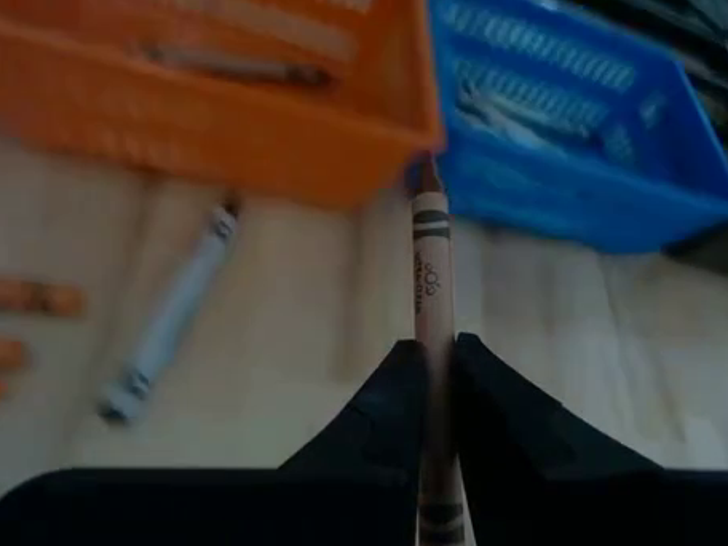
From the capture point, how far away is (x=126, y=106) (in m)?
0.16

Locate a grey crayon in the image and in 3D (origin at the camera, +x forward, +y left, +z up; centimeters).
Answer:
(173, 336), at (16.7, 6.1, -2.0)

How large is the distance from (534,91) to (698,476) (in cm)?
28.4

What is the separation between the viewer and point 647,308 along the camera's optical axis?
0.25 m

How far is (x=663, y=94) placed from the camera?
0.27 meters

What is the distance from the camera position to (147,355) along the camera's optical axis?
161 millimetres

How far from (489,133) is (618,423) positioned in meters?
0.13

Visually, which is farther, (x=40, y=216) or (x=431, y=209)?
(x=40, y=216)

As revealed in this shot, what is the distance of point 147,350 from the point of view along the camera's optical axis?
0.16 m

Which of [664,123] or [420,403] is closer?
[420,403]

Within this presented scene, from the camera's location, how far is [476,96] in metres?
0.28

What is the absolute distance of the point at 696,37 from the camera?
16.35 inches

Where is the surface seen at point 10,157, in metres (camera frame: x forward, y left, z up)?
(0.179, 0.120, 0.039)

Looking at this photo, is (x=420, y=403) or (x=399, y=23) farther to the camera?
(x=399, y=23)

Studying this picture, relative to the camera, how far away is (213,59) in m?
0.23

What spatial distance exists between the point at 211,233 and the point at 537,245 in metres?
0.15

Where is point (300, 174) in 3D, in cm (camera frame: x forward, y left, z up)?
(18.8, 2.3, 3.5)

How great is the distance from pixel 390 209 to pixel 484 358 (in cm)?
13.9
